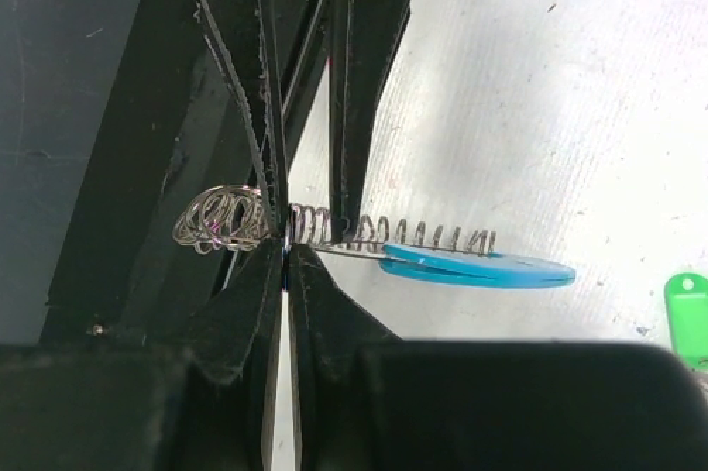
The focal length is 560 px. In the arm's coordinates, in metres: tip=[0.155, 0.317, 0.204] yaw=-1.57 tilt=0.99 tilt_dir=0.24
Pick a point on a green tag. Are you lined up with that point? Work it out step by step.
Green tag: at (694, 317)
Spot straight below the gripper: (402, 241)
Error right in the picture ≈ 0.151 m
Error up in the picture ≈ -0.037 m
Picture right, in the arm's axes = (cos(yaw), sin(yaw)) = (cos(-1.57), sin(-1.57)) = (0.001, -1.000)
Picture up, in the arm's axes = (-sin(yaw), cos(yaw)) = (1.000, 0.001)
Move = error right × picture right + error up × picture up = 0.151 × (0.001, -1.000) + (-0.037) × (1.000, 0.001) = (-0.037, -0.151) m
Goal = tip + move = (0.155, 0.317) + (-0.037, -0.151) = (0.118, 0.166) m
Length of the move = √((-0.037)² + (-0.151)²) = 0.155 m
Lined up (within 0.02 m)? 0.155 ≥ 0.02, so no
